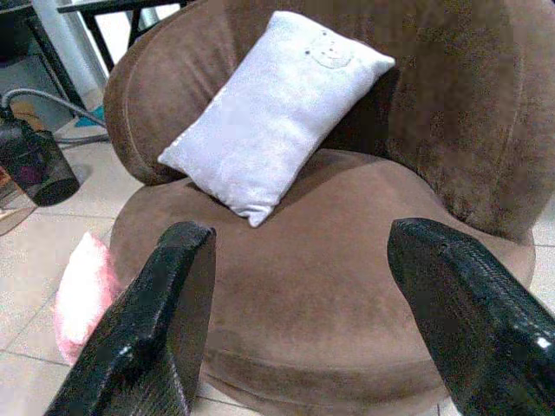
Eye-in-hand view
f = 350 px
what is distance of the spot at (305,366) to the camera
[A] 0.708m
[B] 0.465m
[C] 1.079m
[B]
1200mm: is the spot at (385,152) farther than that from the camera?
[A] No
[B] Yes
[A]
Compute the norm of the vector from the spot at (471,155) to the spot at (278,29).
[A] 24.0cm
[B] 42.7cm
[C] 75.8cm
[B]
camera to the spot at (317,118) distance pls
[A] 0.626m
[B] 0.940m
[A]
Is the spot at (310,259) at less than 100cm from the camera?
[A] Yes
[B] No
[A]
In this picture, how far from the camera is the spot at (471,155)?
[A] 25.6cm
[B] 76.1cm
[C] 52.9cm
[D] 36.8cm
[C]
